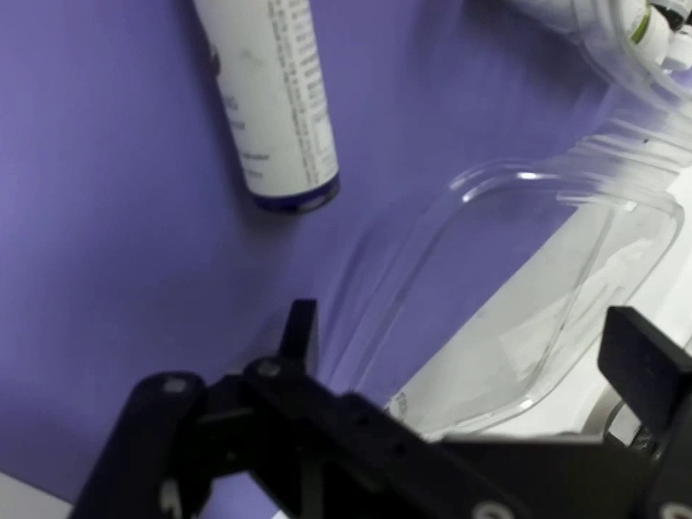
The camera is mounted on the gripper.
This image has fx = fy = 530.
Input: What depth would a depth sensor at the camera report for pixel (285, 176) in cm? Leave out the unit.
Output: 12.9
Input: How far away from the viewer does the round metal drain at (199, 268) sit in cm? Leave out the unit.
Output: Round metal drain not found.
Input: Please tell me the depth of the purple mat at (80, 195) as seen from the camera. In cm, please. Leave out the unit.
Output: 12.4
